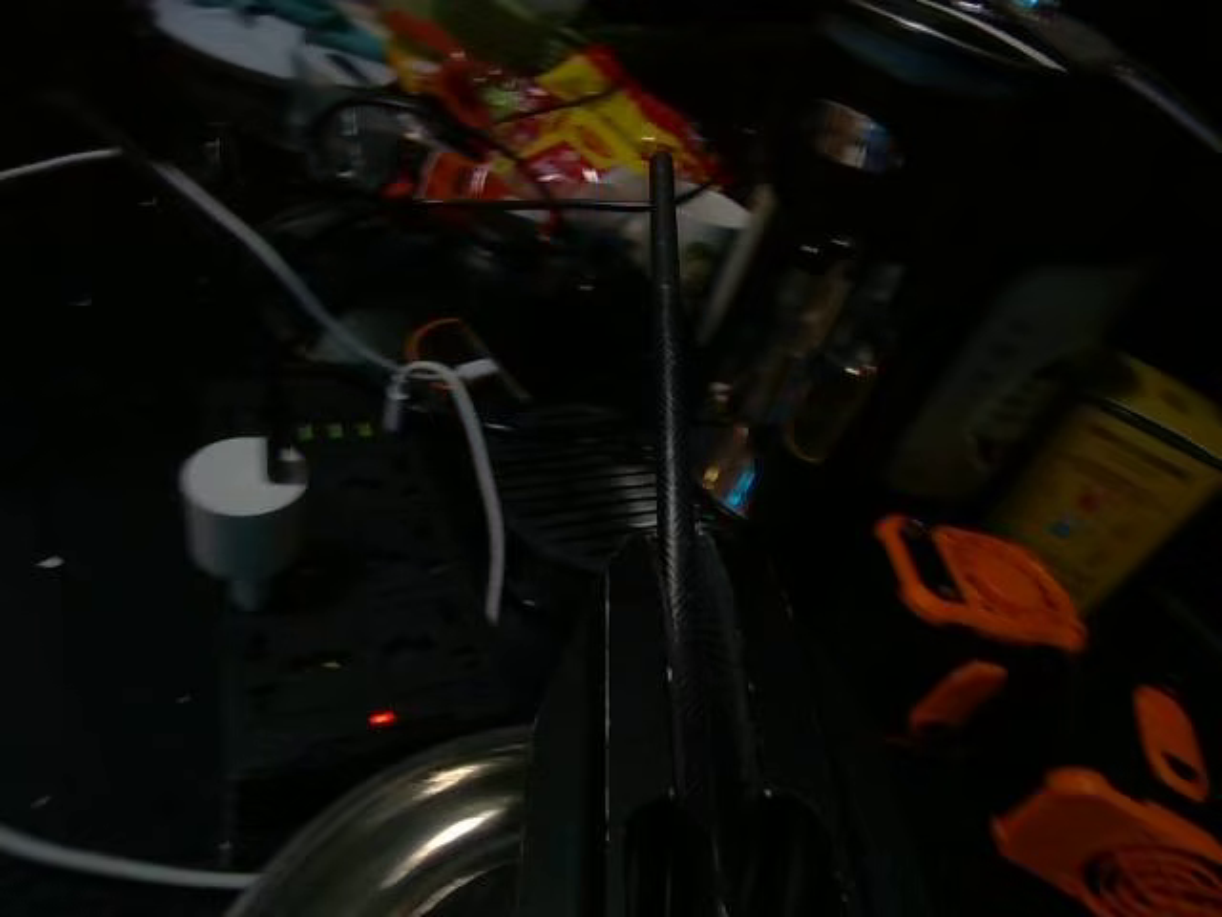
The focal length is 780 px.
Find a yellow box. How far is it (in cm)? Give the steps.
Position in the image: (1131, 463)
Endpoints: (1062, 427), (1175, 531)
Apparent span = √((1175 - 1062)² + (531 - 427)²) = 154 px
Physical span ≈ 6.9 cm
Distance = focal length · physical span / apparent span = 780 · 6.9 / 154 = 34.9 cm
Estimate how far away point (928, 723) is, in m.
0.328
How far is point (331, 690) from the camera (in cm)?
24.3
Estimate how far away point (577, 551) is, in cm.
32.8
